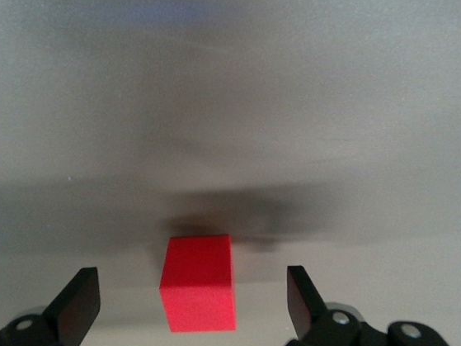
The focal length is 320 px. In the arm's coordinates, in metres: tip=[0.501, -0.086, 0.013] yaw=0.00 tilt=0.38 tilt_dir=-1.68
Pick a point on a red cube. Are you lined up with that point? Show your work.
Red cube: pixel (197, 290)
Spot straight below the gripper: (193, 271)
Error right in the picture ≈ 0.003 m
Error up in the picture ≈ 0.002 m
Picture right, in the arm's axes = (cos(yaw), sin(yaw)) = (cos(0.00), sin(0.00)) = (1.000, 0.000)
Picture up, in the arm's axes = (-sin(yaw), cos(yaw)) = (0.000, 1.000)
Move = error right × picture right + error up × picture up = 0.003 × (1.000, 0.000) + 0.002 × (0.000, 1.000) = (0.003, 0.002) m
Target = tip + move = (0.501, -0.086) + (0.003, 0.002) = (0.504, -0.084) m
Distance to move = √(0.003² + 0.002²) = 0.004 m
Lined up (within 0.02 m)? 0.004 < 0.02, so yes
